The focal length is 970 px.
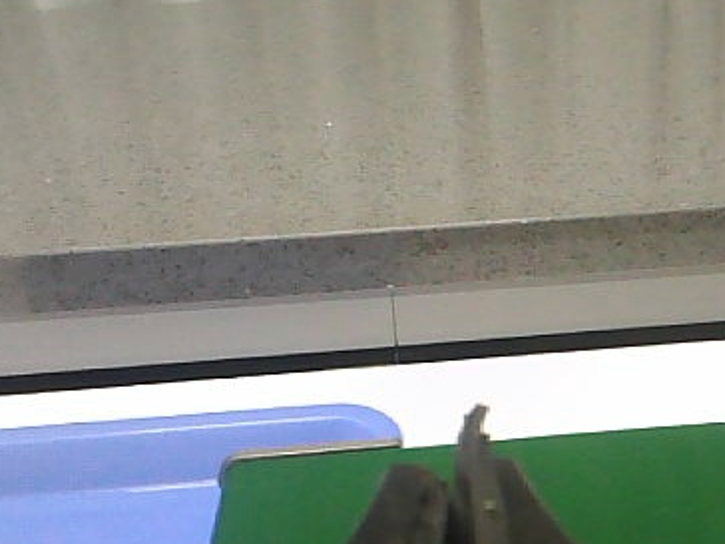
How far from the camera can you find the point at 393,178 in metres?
0.65

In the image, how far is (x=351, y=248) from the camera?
0.58 metres

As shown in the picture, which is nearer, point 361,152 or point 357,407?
point 357,407

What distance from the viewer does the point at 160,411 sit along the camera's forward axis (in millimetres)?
599

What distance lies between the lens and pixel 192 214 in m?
0.62

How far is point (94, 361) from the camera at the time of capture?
63.0 centimetres

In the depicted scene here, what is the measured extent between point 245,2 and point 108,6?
15.6 centimetres

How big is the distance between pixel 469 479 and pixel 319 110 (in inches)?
27.46

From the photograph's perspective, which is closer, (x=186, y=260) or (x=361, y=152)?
(x=186, y=260)

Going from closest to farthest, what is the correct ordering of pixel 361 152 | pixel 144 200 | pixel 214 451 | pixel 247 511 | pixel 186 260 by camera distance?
pixel 247 511 → pixel 214 451 → pixel 186 260 → pixel 144 200 → pixel 361 152

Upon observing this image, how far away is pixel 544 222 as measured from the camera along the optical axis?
572 mm

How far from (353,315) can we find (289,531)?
0.23 meters

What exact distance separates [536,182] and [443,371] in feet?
0.45

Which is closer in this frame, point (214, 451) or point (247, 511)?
point (247, 511)

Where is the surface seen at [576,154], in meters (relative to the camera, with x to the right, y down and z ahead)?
(0.147, -0.081, 0.662)

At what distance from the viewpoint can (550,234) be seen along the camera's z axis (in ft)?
1.89

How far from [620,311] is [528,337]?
6.0 centimetres

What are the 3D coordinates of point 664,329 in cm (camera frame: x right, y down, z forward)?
(19.3, 3.7, 61.1)

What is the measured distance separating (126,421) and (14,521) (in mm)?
72

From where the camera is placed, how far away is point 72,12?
3.793 ft

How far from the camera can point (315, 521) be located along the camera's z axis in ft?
1.30

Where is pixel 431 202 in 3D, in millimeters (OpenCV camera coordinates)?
(43, -43, 607)

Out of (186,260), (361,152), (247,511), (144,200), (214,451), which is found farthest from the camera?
(361,152)
